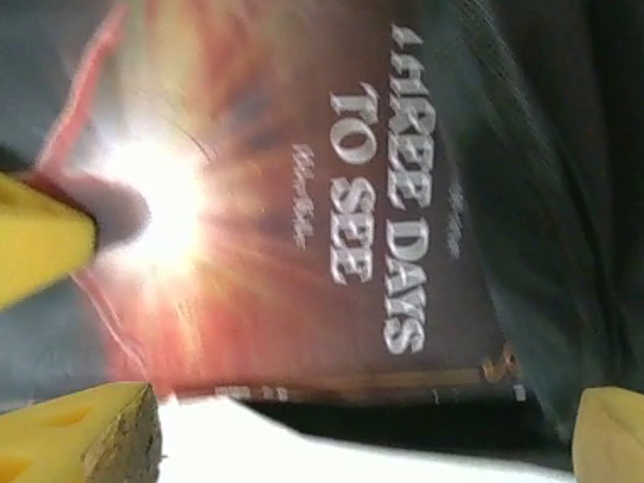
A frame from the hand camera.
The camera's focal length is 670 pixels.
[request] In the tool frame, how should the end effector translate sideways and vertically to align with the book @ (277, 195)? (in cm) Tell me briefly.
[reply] Go 2.8 cm to the left and 2.8 cm down.
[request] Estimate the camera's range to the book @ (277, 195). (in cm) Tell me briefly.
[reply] Somewhere near 21.3 cm.
